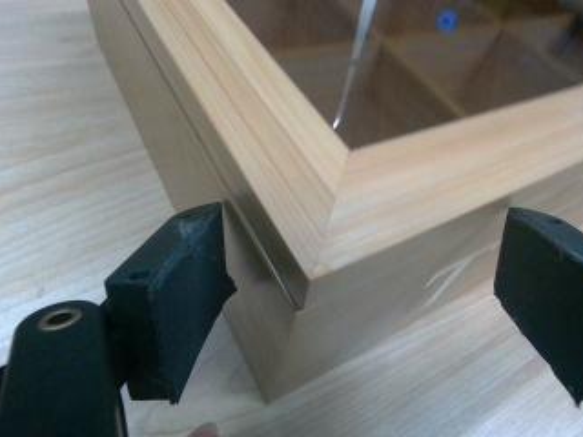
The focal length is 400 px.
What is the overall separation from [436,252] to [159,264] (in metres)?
0.057

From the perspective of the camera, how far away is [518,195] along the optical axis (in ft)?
0.284

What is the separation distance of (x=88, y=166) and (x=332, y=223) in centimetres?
15.3

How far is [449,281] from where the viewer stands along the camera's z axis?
0.121 metres

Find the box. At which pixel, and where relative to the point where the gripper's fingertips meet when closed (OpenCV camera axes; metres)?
(414, 173), offset (0.009, -0.018, -0.023)

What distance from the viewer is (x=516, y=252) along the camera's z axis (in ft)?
0.267

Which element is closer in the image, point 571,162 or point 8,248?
point 571,162

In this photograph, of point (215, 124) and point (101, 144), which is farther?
point (101, 144)

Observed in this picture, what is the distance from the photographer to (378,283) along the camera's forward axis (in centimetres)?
8.3

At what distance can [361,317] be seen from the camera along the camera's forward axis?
0.353ft

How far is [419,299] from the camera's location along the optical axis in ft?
0.418

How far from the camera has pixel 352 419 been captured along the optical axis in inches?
5.18

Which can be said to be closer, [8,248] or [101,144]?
[8,248]

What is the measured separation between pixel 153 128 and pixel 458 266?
12.5cm

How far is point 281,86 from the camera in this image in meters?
0.091

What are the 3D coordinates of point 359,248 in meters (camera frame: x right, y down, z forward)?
(0.013, 0.006, 0.073)

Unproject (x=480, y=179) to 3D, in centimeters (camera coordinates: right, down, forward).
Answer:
(4.1, -0.9, 8.2)

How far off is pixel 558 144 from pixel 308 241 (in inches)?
2.80
